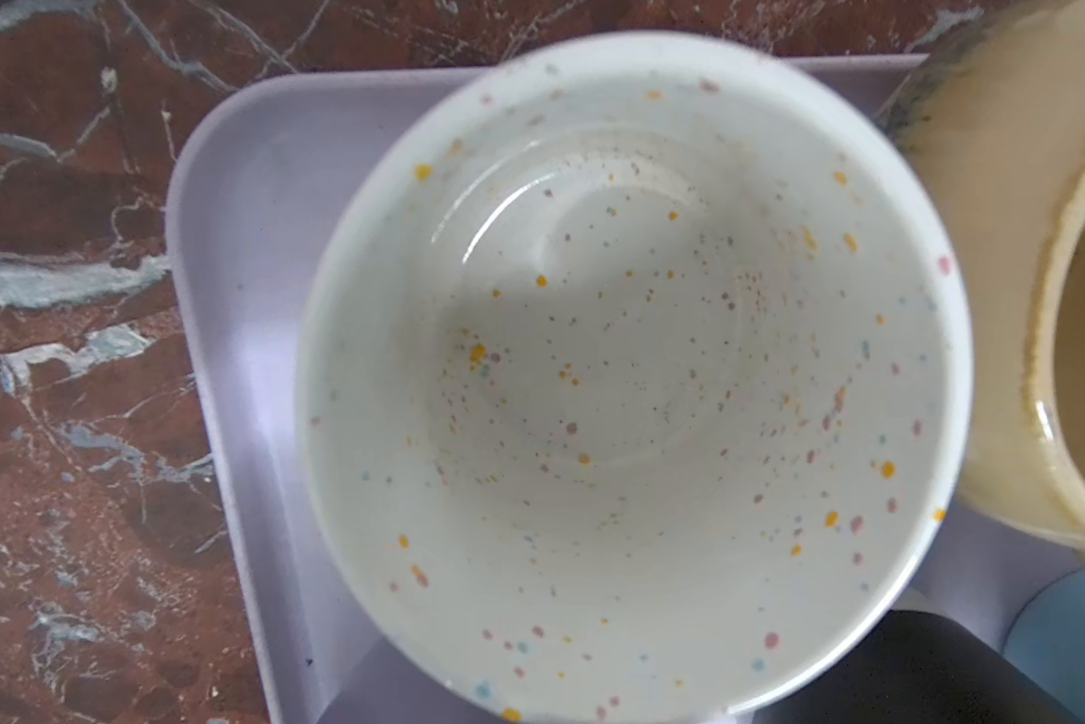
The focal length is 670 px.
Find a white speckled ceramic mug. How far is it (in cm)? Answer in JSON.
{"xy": [545, 237], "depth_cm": 13.0}
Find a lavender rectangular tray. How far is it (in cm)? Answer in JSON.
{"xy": [273, 166], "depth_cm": 15.9}
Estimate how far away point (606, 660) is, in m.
0.108
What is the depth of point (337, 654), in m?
0.194
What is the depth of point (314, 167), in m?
0.160
